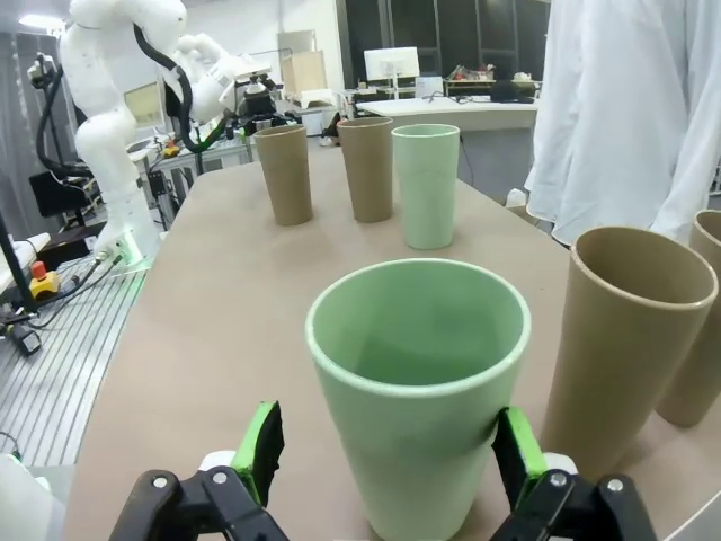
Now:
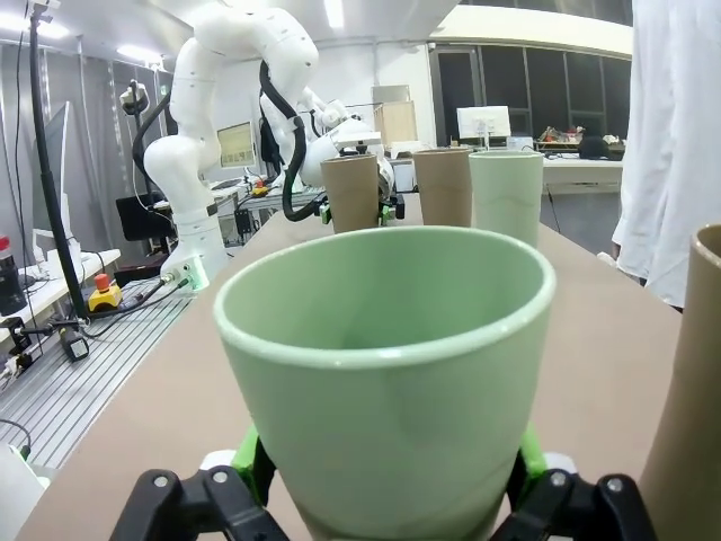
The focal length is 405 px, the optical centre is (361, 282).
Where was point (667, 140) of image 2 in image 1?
[574, 101]
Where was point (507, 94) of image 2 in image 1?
[415, 32]
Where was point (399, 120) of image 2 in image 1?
[308, 70]
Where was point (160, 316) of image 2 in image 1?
[101, 295]
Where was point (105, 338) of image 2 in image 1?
[53, 326]
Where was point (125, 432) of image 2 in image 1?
[125, 419]
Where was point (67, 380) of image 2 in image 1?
[27, 376]
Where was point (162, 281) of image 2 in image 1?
[98, 260]
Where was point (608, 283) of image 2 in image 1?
[519, 235]
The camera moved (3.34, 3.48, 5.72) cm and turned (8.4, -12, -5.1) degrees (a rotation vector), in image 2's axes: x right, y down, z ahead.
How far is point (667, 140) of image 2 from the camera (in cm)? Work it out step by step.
In image 1: (574, 101)
Lens distortion: too large to triangulate
Estimated depth ≈ 55.1 cm
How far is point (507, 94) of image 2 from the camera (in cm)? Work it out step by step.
In image 1: (415, 32)
Lens distortion: too large to triangulate
Estimated depth ≈ 523.6 cm
